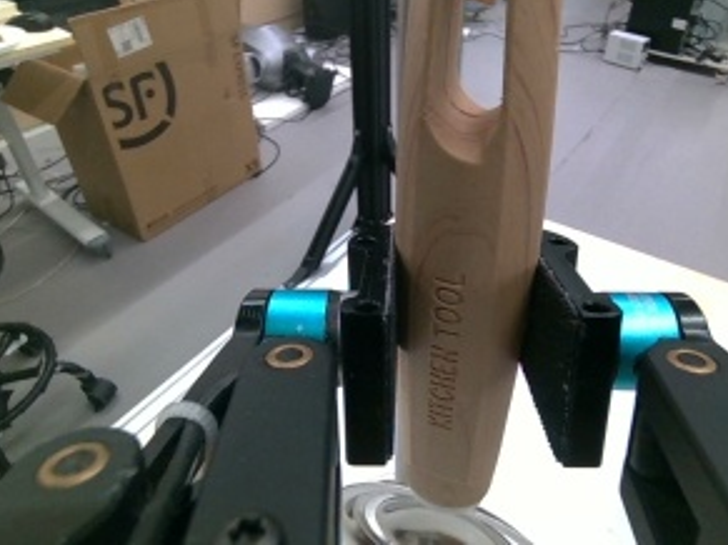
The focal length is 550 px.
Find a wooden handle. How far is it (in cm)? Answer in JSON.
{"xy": [474, 151], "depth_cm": 8.3}
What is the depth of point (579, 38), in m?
3.140
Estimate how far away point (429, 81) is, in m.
0.082
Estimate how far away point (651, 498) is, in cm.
7.4
